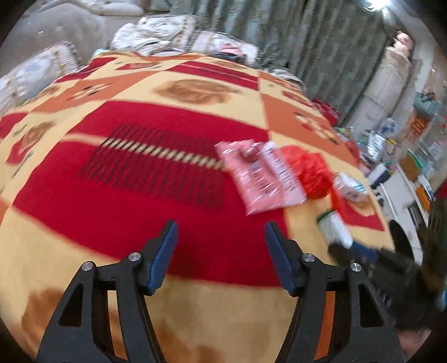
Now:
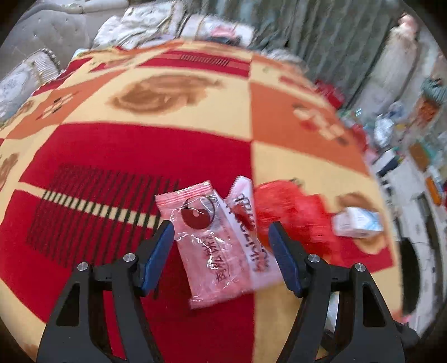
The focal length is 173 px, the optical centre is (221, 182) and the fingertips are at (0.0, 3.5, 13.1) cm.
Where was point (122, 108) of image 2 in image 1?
[168, 96]
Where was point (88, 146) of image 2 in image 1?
[144, 115]
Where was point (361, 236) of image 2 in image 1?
[352, 199]
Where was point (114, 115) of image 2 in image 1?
[162, 99]
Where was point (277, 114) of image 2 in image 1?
[283, 117]
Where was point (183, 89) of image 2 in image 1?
[213, 91]
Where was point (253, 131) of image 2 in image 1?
[268, 124]
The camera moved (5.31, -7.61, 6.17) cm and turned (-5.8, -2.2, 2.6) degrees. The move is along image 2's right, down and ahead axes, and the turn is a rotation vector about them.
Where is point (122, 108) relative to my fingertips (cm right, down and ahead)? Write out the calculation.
Same point in image 1: (168, 96)
Lens distortion: too large to triangulate
Depth by eye ≈ 22.1 cm
Right of the camera ≈ -15.5 cm
Down from the camera ≈ -11.7 cm
Offset = (right, down, depth) − fingertips = (-15.5, -11.7, 22.1) − (0.0, 3.5, 13.1) = (-15.5, -15.2, 9.0) cm
Would the fingertips close on that exact spot? no
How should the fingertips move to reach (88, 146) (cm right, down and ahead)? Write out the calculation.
Same point in image 1: (144, 115)
Lens distortion: too large to triangulate
Depth by eye ≈ 16.7 cm
Right of the camera ≈ -16.8 cm
Down from the camera ≈ -4.6 cm
Offset = (right, down, depth) − fingertips = (-16.8, -4.6, 16.7) − (0.0, 3.5, 13.1) = (-16.8, -8.1, 3.6) cm
Would the fingertips close on that exact spot? no
